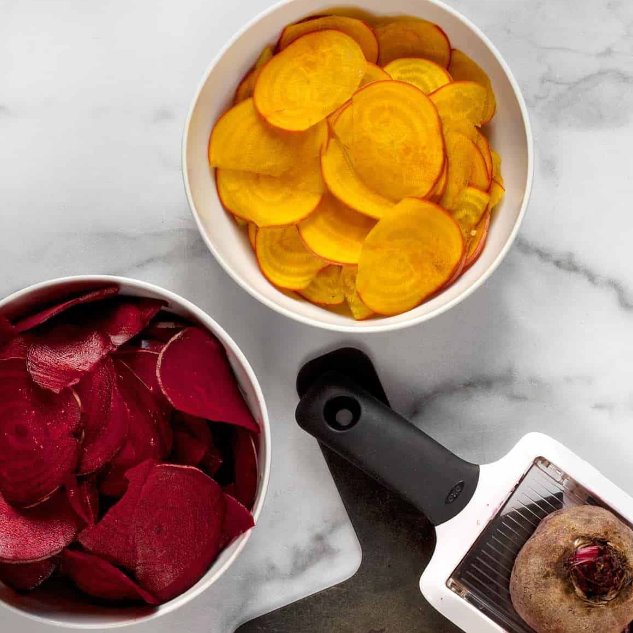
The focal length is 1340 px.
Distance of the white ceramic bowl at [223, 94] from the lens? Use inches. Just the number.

25.7

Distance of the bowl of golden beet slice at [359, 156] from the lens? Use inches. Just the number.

25.0

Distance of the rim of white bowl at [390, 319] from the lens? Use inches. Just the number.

25.8

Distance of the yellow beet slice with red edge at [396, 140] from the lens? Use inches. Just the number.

24.7

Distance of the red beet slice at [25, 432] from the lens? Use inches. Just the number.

24.0

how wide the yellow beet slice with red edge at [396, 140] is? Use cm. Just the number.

5.5

